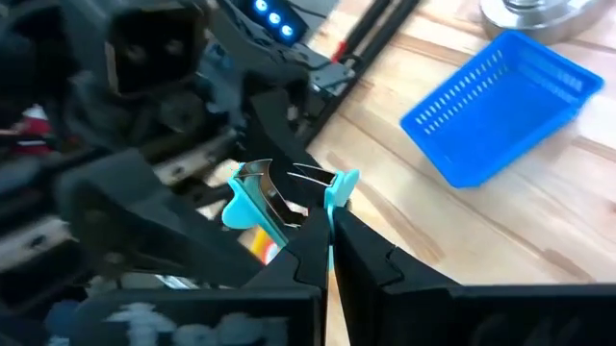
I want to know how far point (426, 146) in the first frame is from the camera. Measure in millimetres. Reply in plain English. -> 355 mm, roughly.
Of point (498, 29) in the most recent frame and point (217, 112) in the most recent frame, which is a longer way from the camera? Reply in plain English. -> The more distant is point (498, 29) in the most recent frame.
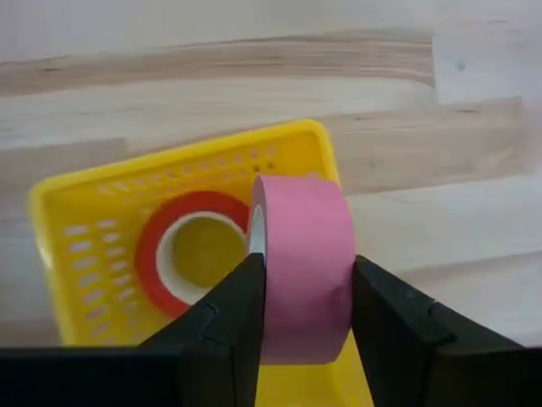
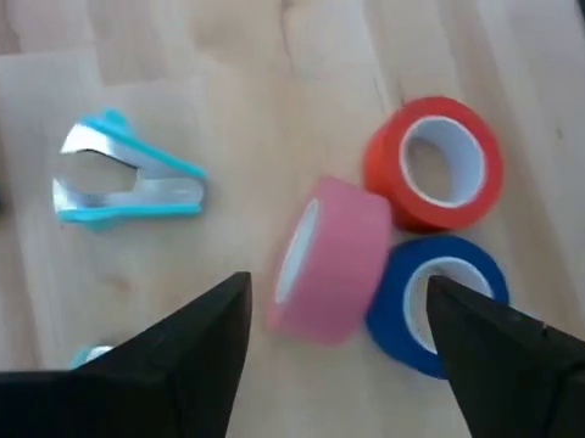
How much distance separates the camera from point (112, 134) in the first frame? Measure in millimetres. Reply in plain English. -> 140 mm.
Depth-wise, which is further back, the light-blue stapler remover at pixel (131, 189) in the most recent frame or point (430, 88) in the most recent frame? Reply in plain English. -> It would be point (430, 88) in the most recent frame.
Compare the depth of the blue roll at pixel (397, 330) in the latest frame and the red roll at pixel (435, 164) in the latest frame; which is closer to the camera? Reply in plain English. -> It looks like the blue roll is nearer.
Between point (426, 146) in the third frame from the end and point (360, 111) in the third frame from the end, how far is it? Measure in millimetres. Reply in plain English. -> Best guess: 170 mm.
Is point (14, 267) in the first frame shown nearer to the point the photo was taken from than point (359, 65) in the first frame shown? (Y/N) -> Y
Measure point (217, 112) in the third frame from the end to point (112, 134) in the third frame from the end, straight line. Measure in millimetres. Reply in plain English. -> About 52 mm.
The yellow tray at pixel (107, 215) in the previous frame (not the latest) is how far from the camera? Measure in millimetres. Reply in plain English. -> Roughly 165 mm.
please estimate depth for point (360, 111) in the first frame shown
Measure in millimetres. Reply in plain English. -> I'd say 502 mm.
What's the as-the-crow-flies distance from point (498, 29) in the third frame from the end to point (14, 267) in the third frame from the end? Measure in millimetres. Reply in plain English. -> Roughly 480 mm in a straight line.
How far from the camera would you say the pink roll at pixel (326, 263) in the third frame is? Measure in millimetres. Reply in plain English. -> Roughly 129 mm.
